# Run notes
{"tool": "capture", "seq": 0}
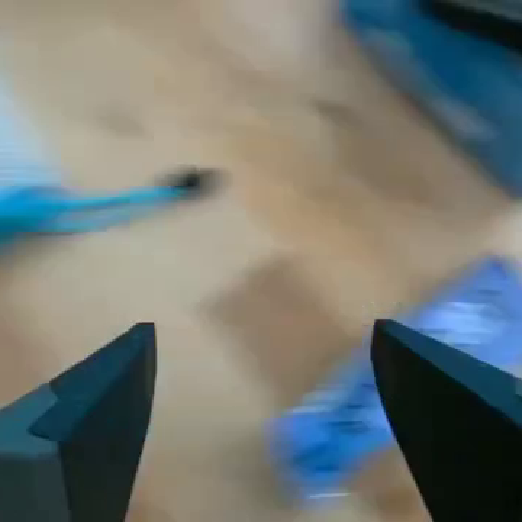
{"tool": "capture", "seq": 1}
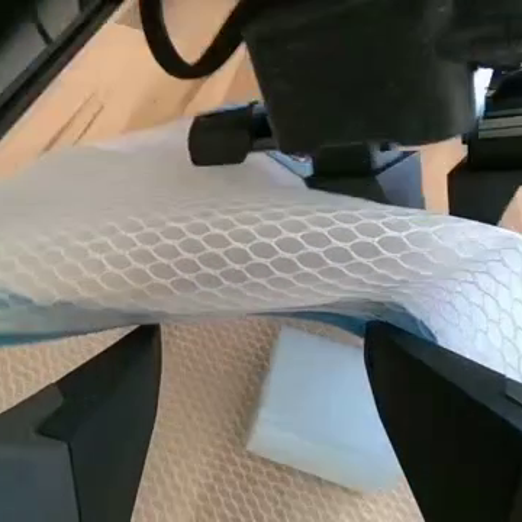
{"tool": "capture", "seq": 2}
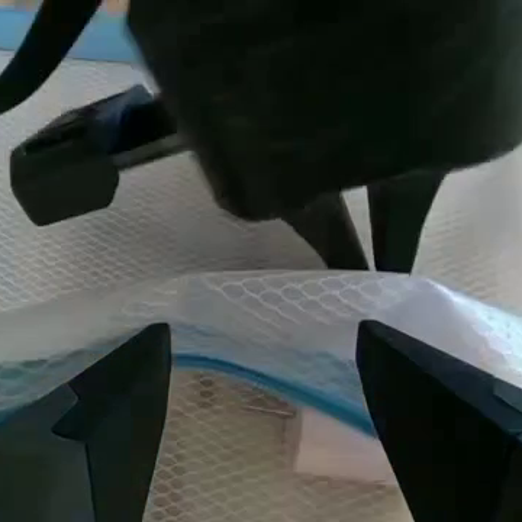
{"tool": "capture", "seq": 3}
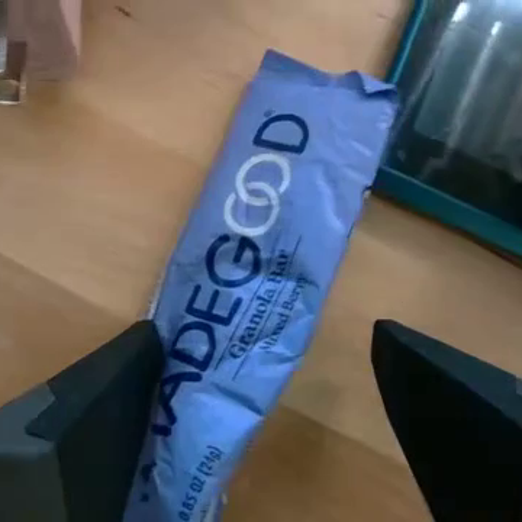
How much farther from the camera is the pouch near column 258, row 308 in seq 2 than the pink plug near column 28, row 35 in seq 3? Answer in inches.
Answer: 1.3 inches
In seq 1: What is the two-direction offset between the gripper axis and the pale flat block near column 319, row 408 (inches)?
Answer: Right: 1.0 inches; down: 2.2 inches
